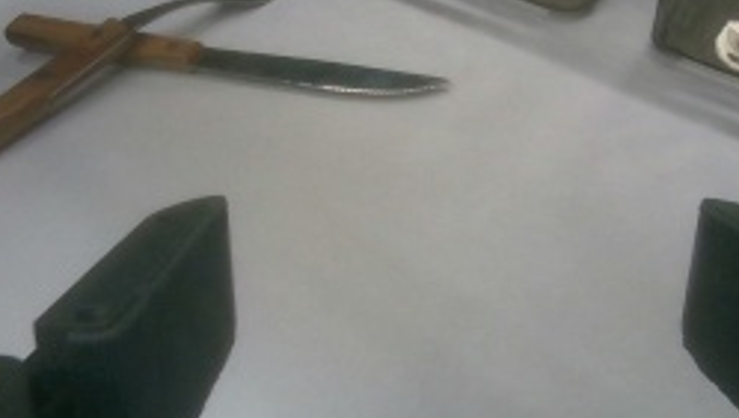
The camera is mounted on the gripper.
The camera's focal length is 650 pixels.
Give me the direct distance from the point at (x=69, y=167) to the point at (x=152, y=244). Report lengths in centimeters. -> approx. 18.1 cm
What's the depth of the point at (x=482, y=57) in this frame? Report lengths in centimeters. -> approx. 24.8 cm
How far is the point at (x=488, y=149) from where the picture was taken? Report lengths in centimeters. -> approx. 21.7 cm
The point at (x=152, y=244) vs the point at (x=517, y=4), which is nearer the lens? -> the point at (x=152, y=244)
